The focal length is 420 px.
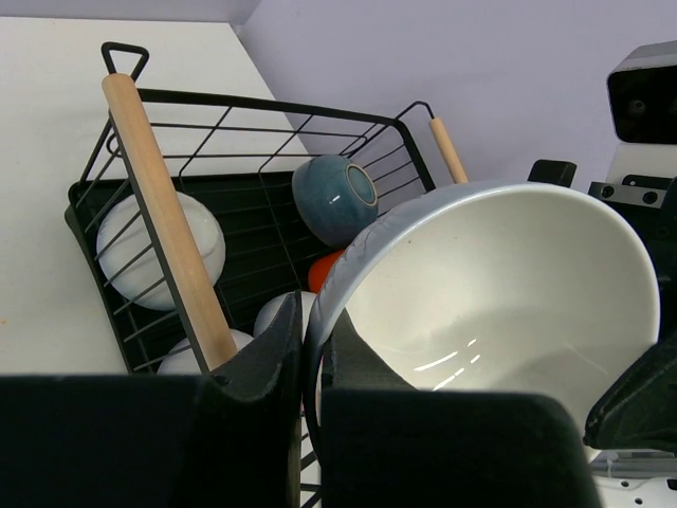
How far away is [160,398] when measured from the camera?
3.2 centimetres

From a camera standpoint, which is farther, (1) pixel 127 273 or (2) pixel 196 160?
(2) pixel 196 160

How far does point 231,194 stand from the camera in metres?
0.536

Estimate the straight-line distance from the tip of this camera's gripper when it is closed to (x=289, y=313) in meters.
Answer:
0.029

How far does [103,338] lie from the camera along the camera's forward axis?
0.402m

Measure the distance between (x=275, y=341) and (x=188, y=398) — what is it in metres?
0.067

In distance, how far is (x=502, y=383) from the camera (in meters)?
0.175

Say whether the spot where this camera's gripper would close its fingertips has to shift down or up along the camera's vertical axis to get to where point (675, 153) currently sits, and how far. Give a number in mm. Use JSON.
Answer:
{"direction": "up", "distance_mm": 68}

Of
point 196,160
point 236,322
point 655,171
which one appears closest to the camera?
point 655,171

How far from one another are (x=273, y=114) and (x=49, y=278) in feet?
1.426

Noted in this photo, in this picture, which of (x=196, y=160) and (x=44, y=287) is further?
(x=196, y=160)

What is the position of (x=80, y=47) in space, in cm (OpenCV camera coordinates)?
(-30.7, -25.1, 49.0)

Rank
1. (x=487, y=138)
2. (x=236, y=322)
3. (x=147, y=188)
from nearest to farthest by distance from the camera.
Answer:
(x=147, y=188)
(x=236, y=322)
(x=487, y=138)

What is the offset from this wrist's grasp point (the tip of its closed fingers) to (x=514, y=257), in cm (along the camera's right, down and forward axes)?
(7.4, -1.7, 0.9)

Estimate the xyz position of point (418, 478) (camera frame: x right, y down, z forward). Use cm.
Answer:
(0.6, 1.6, 2.9)

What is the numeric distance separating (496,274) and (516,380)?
0.046 meters

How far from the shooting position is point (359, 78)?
665 millimetres

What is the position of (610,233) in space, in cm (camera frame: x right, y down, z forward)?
(8.6, -0.7, 12.9)

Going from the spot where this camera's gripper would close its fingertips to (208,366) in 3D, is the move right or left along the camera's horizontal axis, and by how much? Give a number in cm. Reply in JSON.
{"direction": "left", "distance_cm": 6.7}

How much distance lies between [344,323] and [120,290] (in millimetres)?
316

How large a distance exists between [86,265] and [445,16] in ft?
1.804

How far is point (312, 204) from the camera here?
1.722 feet

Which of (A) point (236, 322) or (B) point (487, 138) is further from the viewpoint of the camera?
(B) point (487, 138)

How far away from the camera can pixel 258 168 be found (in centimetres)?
59.5

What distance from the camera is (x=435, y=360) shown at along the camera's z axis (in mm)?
181

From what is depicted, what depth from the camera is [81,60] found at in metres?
0.486

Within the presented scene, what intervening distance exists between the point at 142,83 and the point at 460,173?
445 mm
